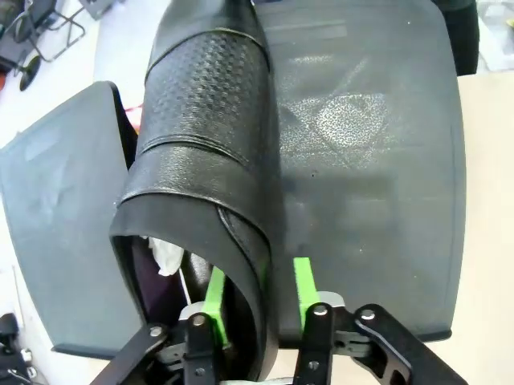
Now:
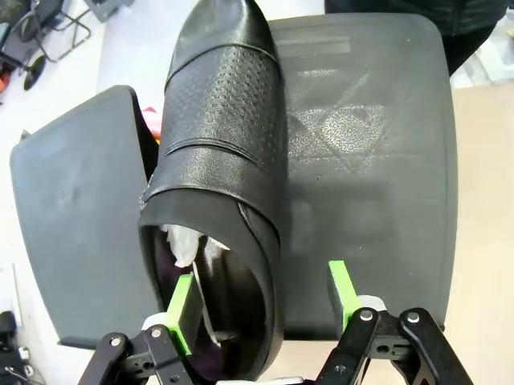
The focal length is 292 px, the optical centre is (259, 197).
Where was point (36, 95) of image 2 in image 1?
[31, 95]
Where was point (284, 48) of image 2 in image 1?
[274, 34]
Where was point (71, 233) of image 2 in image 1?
[58, 238]
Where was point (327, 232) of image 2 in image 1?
[324, 233]
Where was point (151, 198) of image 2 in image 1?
[122, 204]
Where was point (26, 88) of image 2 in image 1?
[21, 89]
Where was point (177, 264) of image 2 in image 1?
[160, 272]
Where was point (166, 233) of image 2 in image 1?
[146, 239]
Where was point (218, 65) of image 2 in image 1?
[198, 53]
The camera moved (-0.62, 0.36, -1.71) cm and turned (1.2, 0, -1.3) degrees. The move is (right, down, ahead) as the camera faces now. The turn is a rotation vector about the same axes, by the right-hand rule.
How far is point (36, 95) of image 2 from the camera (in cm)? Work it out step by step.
Same point in image 1: (31, 95)
Lens distortion: too large to triangulate
Depth by eye: about 183.6 cm
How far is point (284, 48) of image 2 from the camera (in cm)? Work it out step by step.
Same point in image 1: (274, 34)
Lens distortion: too large to triangulate
Depth by eye: about 19.3 cm
